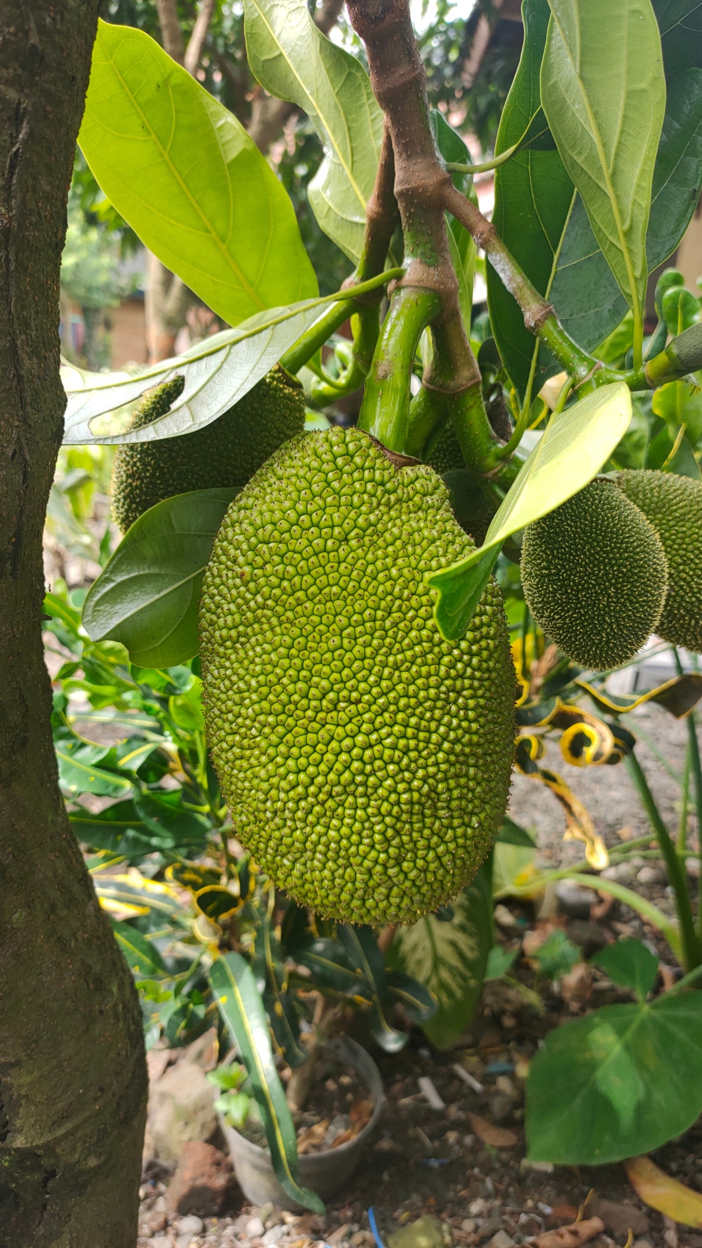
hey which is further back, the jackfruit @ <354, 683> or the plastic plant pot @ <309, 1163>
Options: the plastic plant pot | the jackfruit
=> the plastic plant pot
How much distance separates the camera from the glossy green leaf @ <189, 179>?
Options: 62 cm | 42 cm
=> 62 cm
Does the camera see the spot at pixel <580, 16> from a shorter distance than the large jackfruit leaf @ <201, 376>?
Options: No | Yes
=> Yes
